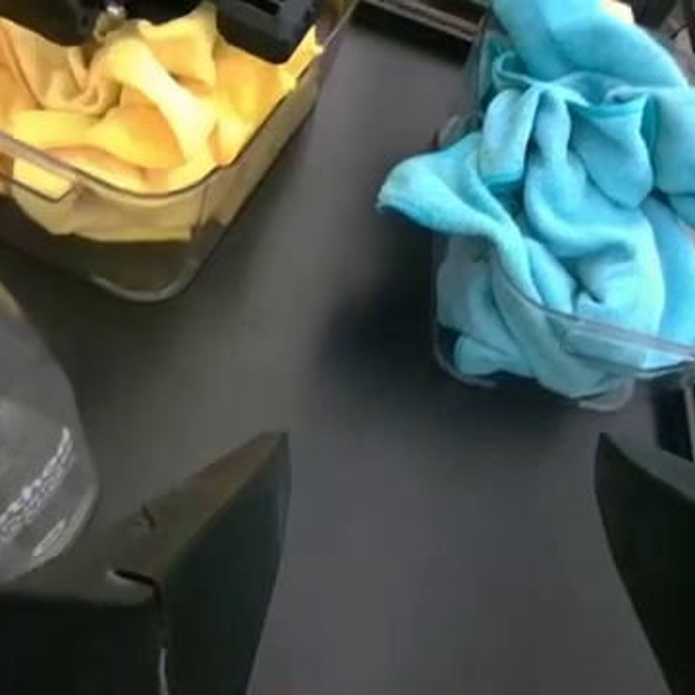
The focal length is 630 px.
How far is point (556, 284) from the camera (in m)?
0.309
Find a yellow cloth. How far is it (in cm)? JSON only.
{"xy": [138, 109], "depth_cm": 25.7}
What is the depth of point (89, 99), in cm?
25.9
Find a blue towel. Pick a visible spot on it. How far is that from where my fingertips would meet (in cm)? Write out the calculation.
Where the fingertips would meet: at (448, 458), depth ~ 10.9 cm
Blue towel: at (618, 155), depth ~ 32.0 cm
Ahead = object depth - fingertip depth = 32.0 - 10.9 = 21.1 cm
Right of the fingertips ~ 10.7 cm
Down from the fingertips ~ -11.9 cm
Total distance = sqrt(ahead**2 + right**2 + down**2) = sqrt(21.1**2 + 10.7**2 + (-11.9)**2) = 26.5 cm
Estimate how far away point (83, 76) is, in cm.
26.1
